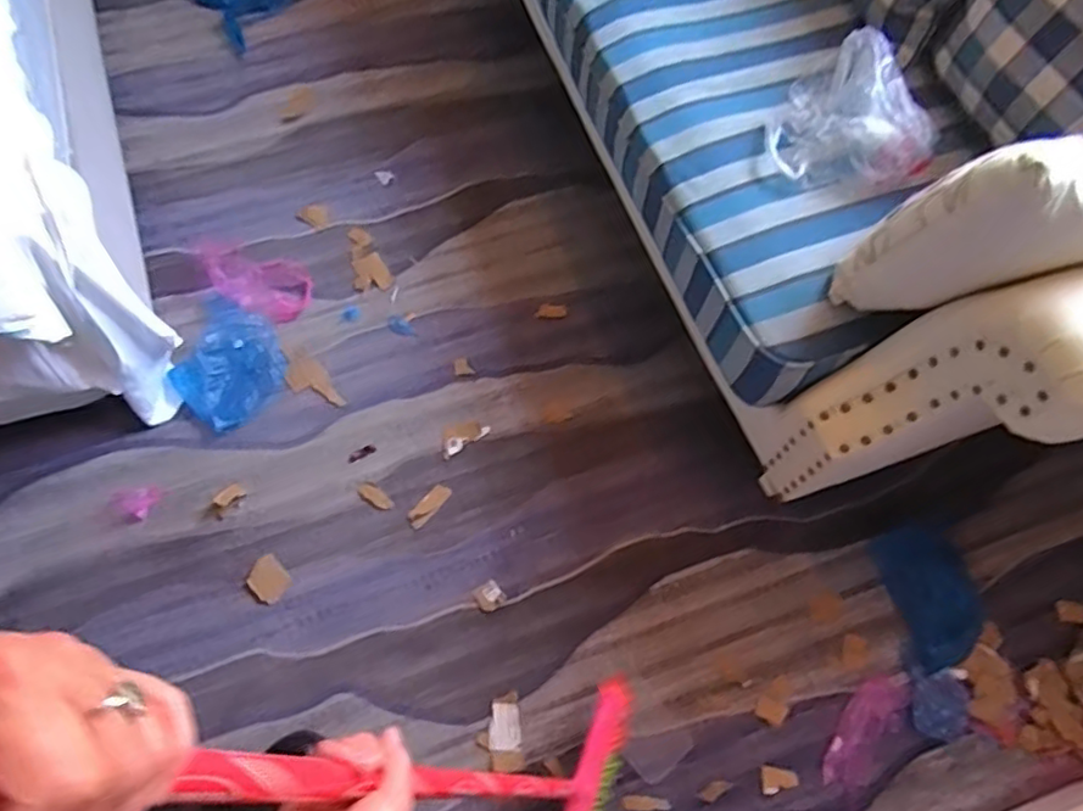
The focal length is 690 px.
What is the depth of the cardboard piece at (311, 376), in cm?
142.0
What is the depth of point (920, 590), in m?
1.25
